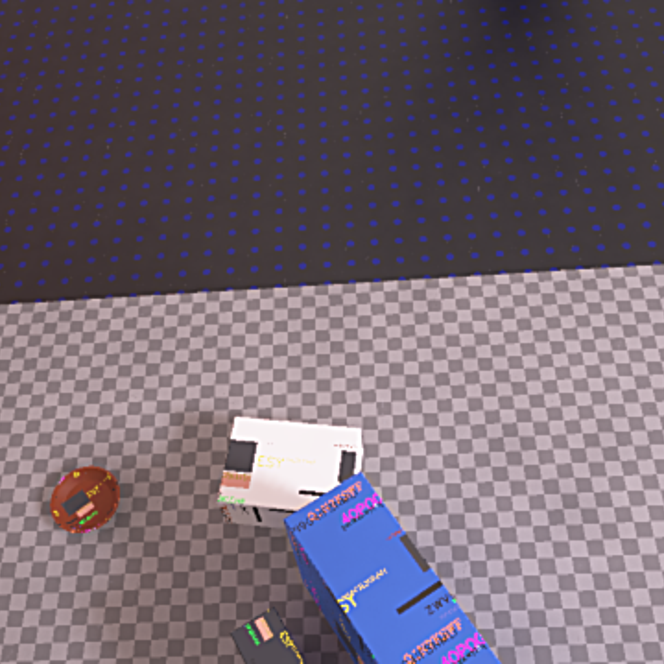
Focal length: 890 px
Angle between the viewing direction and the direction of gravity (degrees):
33
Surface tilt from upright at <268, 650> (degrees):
90
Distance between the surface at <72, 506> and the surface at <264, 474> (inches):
6.4
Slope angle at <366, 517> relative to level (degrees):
0
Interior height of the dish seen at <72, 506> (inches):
0.3
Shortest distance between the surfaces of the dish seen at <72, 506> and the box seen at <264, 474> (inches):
3.3
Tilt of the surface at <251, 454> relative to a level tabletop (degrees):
0
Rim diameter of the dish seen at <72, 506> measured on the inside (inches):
2.0
